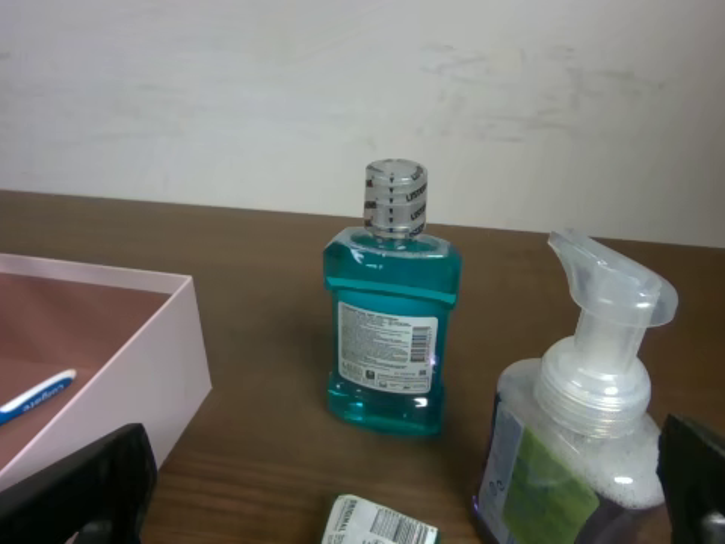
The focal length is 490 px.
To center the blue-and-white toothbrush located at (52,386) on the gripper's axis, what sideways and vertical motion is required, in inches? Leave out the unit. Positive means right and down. (-9.2, 5.5)
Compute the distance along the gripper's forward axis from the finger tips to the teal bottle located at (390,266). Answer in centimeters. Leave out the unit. 16.3
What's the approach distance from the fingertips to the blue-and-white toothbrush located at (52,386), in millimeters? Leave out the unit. 197
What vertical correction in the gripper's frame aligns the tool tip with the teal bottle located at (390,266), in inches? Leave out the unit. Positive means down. 1.3
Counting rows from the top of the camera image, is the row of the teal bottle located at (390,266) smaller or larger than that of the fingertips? smaller
